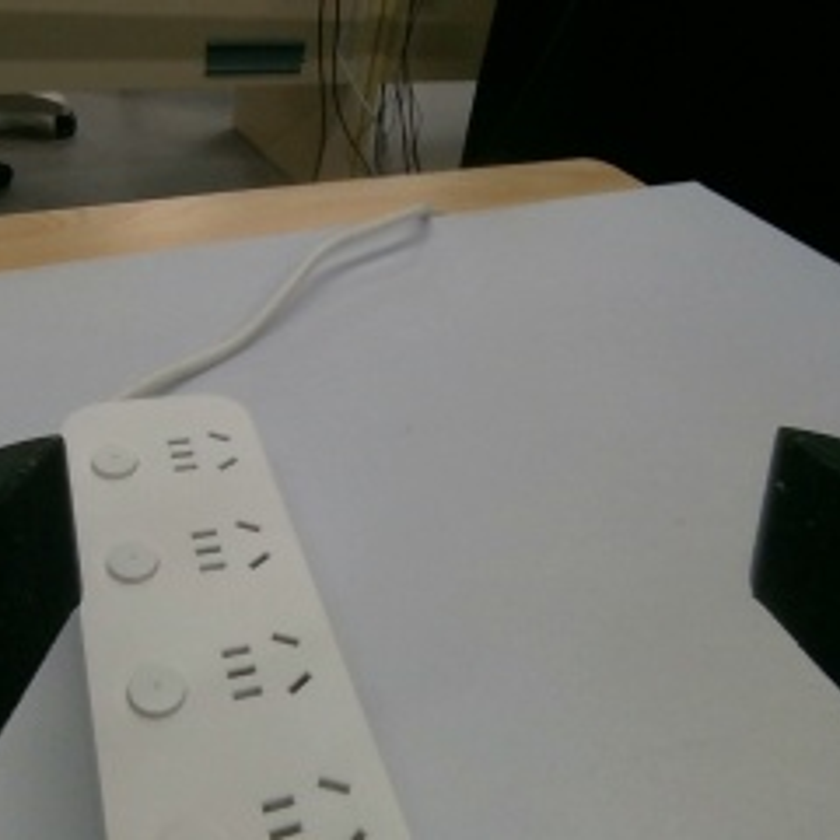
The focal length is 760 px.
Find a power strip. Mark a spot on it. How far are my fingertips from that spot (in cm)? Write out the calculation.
Where the fingertips would meet: pixel (401, 470), depth: about 11.4 cm
Power strip: pixel (236, 747), depth: about 18.7 cm
Forward = object depth - fingertip depth = 18.7 - 11.4 = 7.3 cm
Right of the fingertips: about -3.4 cm
Down from the fingertips: about 7.3 cm
Total distance = sqrt(forward^2 + right^2 + down^2) = sqrt(7.3^2 + (-3.4)^2 + 7.3^2) = 10.9 cm
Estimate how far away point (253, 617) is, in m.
0.216
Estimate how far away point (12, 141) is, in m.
1.842
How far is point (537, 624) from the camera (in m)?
0.268
